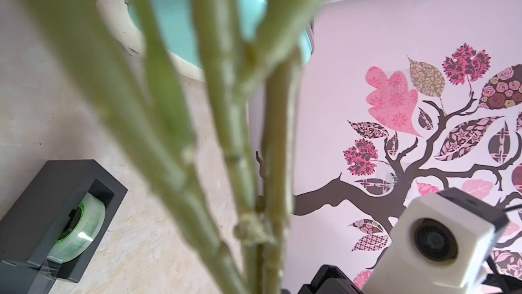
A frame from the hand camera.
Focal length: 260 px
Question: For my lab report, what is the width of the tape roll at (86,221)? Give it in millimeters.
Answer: About 21 mm

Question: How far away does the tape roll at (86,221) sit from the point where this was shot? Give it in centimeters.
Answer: About 19.2 cm

